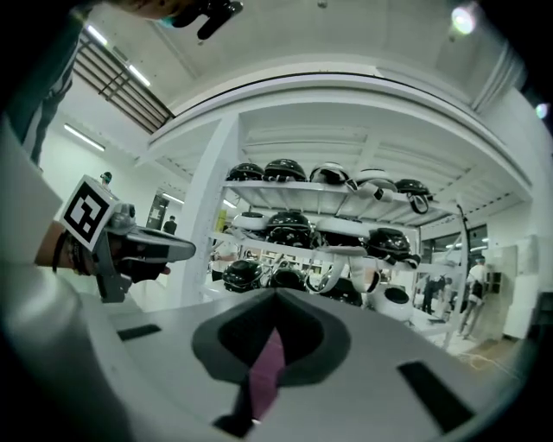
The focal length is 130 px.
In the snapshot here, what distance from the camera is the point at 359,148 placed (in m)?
1.498

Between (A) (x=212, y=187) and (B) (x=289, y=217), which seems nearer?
(B) (x=289, y=217)

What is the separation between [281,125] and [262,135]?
23.78 inches

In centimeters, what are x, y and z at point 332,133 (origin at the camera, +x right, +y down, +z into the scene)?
(70.8, -114.9, 141.0)

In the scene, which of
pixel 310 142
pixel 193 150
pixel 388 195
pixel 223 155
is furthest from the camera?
pixel 193 150

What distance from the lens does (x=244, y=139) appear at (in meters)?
1.250

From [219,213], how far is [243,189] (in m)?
0.270

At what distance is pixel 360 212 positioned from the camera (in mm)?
1089

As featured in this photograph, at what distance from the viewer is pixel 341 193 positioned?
2.520 feet

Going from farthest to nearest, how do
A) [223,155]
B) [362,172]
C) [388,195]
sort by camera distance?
[223,155] → [362,172] → [388,195]

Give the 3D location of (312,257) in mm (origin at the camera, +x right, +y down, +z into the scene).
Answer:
(197, 195, 700)

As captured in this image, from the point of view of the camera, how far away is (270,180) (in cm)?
87.1

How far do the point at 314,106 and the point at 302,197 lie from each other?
2.753 feet

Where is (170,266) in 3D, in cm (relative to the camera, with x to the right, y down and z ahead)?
(-83.8, 34.4, 83.5)

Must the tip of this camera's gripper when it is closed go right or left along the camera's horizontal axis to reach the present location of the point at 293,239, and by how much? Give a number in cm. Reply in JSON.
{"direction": "right", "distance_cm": 10.5}

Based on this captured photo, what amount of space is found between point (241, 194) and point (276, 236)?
0.628 meters

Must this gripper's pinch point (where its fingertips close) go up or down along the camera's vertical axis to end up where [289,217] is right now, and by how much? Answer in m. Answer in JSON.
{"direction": "up", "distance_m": 0.084}

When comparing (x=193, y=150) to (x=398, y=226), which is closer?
(x=398, y=226)

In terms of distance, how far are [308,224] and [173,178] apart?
3.853 m

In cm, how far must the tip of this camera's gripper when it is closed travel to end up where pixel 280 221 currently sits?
70.8

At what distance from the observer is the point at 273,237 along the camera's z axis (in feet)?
2.601

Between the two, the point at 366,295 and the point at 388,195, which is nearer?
the point at 388,195

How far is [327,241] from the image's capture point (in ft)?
2.377

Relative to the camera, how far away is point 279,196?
1.085m

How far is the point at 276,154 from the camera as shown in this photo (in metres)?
2.023

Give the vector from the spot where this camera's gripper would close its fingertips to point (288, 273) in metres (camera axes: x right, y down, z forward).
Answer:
(0.089, 0.320, 0.820)

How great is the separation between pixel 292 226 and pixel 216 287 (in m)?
0.770
